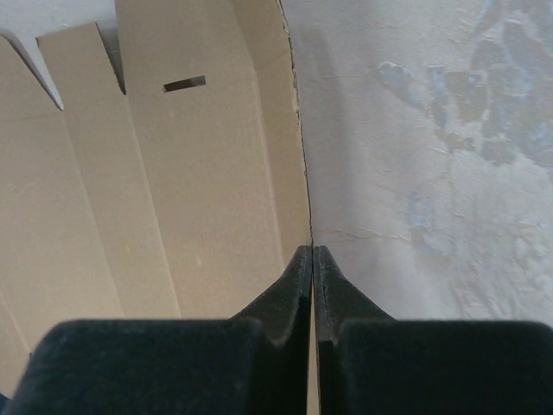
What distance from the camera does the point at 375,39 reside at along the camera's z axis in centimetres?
19.5

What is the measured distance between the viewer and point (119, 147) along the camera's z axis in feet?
0.757

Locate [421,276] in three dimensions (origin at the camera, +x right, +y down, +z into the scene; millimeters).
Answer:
(92, 44, 229)

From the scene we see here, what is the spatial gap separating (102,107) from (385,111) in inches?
6.42

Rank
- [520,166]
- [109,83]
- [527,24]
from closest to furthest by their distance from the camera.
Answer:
[527,24] → [520,166] → [109,83]

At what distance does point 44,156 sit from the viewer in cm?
24.7

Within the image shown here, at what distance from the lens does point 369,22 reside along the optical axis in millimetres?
193

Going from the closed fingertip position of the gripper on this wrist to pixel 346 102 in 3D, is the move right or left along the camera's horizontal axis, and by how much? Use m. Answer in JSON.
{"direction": "right", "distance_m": 0.025}

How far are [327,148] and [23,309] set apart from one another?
9.50 inches

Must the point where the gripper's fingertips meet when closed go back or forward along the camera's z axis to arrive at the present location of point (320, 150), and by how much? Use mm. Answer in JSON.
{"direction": "forward", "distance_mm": 70}

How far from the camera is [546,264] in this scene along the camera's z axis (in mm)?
210

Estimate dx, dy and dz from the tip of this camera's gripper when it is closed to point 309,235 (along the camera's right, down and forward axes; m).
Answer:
(0.006, -0.001, 0.080)

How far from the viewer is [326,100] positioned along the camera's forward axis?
210 mm

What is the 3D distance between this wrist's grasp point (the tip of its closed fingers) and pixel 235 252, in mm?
95

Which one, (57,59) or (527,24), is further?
(57,59)

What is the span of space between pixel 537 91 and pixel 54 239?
11.94 inches

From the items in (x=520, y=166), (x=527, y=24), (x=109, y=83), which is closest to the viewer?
(x=527, y=24)

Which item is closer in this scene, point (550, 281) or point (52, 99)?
point (550, 281)

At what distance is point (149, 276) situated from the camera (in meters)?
0.249

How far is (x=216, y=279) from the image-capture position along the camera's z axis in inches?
9.50

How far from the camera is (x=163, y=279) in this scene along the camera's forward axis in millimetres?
248

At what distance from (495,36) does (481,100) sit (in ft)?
0.105

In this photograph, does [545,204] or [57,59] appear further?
[57,59]

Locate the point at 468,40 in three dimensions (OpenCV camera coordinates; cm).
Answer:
(10.0, -8.7, 18.6)

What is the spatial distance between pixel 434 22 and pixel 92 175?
0.214 meters

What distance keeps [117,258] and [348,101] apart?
174mm

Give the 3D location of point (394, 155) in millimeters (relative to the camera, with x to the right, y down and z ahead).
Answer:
(68, -30, 211)
